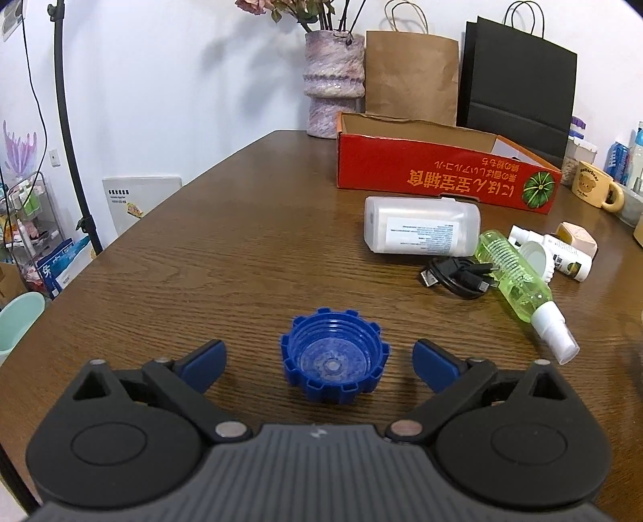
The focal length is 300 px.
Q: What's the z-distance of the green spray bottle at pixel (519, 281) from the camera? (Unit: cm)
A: 18 cm
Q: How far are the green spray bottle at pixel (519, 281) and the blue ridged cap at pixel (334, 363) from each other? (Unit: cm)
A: 15 cm
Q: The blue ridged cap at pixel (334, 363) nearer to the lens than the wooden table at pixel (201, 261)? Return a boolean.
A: true
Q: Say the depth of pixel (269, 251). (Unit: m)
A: 0.25 m
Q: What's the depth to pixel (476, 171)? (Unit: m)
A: 0.33 m
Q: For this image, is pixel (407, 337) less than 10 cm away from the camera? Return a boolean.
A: false
